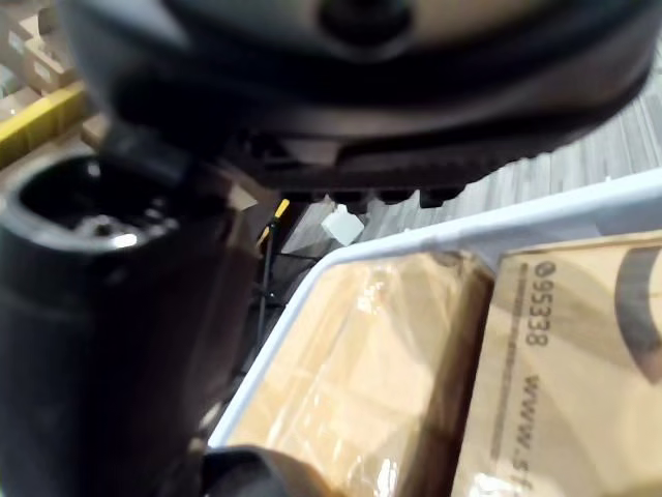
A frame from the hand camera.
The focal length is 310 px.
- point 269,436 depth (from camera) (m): 0.154
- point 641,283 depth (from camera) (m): 0.092
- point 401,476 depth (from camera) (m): 0.103
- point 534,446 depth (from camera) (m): 0.088
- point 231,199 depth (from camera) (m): 0.063
